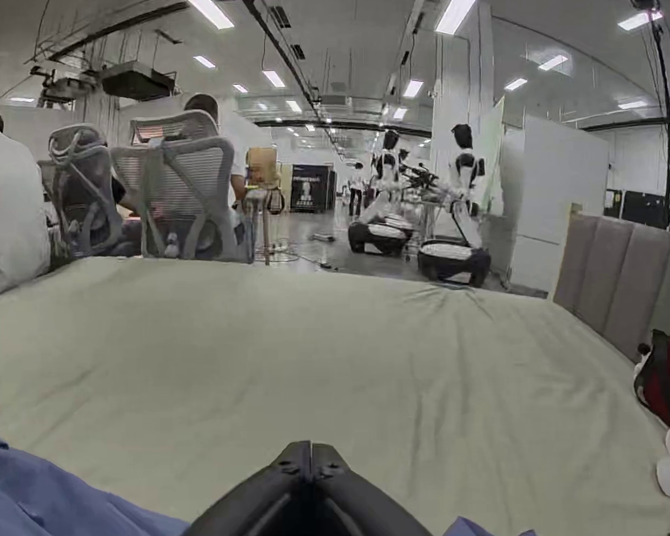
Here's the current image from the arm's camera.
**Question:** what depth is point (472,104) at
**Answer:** 4.91 m

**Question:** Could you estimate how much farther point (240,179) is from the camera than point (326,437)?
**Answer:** 1.09 m

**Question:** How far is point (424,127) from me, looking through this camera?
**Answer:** 6.93 m

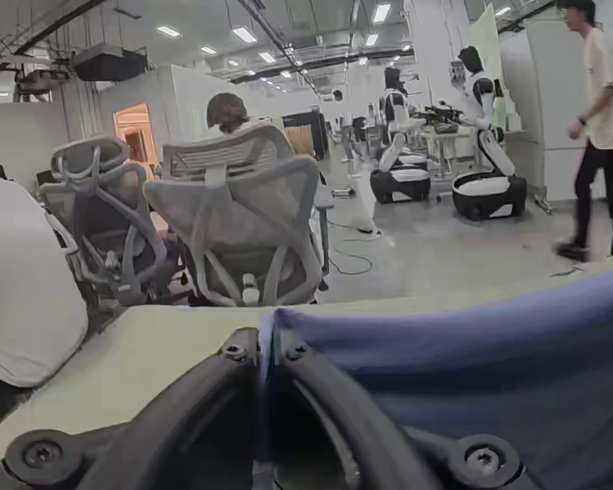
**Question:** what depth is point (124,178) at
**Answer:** 1.11 m

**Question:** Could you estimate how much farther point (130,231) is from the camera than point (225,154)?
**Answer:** 0.48 m

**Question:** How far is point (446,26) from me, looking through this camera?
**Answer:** 4.14 m

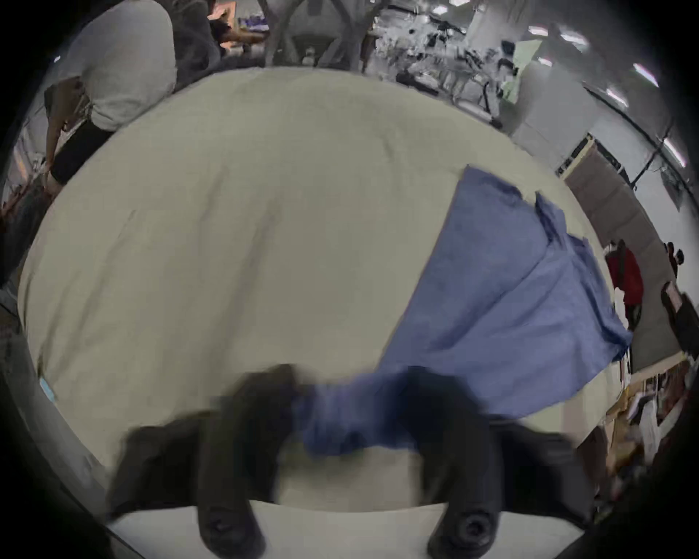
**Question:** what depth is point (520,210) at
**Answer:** 0.25 m

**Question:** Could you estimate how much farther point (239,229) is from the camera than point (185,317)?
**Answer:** 0.04 m

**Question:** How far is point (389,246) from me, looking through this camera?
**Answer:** 0.17 m

